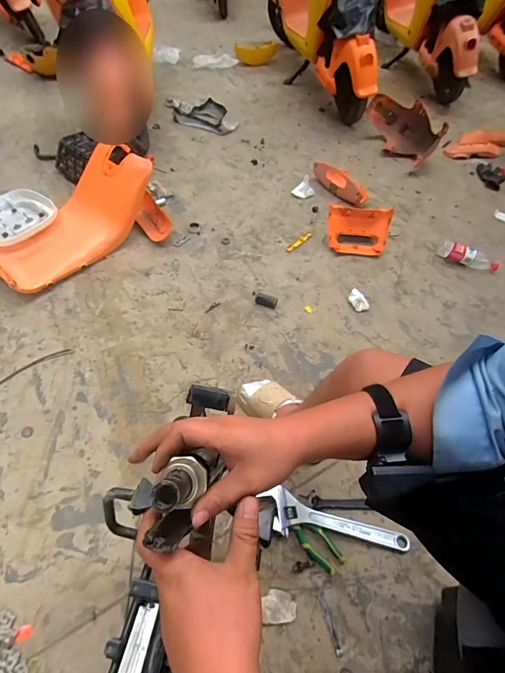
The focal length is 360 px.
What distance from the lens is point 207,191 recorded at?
158.2 cm

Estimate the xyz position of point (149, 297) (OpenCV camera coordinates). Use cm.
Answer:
(-34.7, -13.0, 121.6)

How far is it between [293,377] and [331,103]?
1.85 metres

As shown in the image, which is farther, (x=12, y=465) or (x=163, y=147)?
(x=163, y=147)

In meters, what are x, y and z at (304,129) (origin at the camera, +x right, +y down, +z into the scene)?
(0.283, -1.123, 1.955)

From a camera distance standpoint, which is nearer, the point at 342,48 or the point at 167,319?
the point at 167,319

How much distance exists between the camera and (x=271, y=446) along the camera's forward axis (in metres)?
0.34

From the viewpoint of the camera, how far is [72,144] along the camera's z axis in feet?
4.87

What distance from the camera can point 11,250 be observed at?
46.68 inches

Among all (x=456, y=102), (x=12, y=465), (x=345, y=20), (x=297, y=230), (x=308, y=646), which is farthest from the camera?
(x=456, y=102)

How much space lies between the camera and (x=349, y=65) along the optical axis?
173.3 centimetres

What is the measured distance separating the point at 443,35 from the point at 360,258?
1822 millimetres

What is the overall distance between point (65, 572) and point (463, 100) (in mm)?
2941

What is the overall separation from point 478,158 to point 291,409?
180.8 centimetres

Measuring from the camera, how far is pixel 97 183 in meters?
1.27

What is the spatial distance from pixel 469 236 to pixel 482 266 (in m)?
0.23

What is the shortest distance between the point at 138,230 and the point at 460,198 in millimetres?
1451

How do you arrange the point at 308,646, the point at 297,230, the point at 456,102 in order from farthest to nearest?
the point at 456,102 > the point at 297,230 > the point at 308,646

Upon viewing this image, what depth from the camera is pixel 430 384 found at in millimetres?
392

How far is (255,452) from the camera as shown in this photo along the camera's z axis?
1.084 ft

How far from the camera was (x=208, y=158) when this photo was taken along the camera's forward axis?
67.12 inches

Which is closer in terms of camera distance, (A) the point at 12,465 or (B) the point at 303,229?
(A) the point at 12,465

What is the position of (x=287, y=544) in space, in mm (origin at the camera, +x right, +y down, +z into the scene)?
(78, 464, 807)
